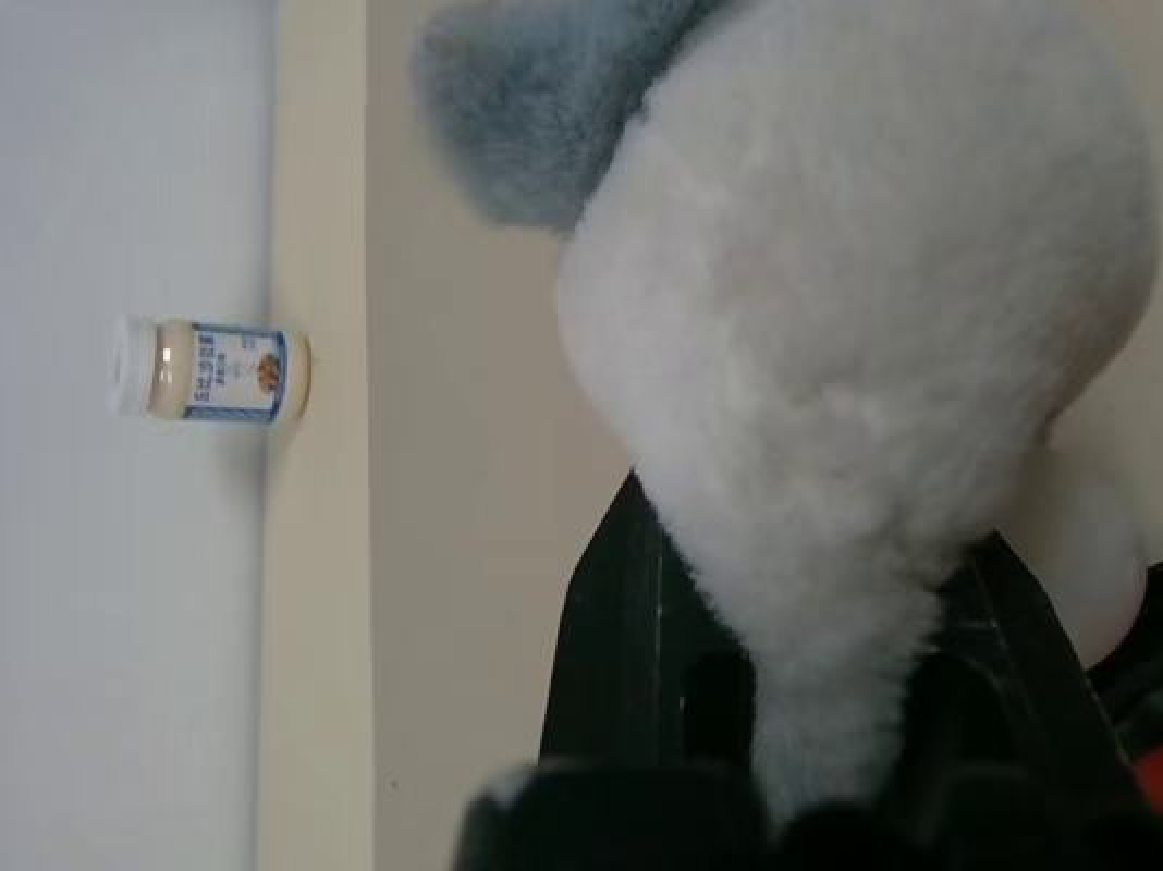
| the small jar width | 6 cm |
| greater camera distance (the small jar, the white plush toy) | the small jar |
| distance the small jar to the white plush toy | 53 cm |
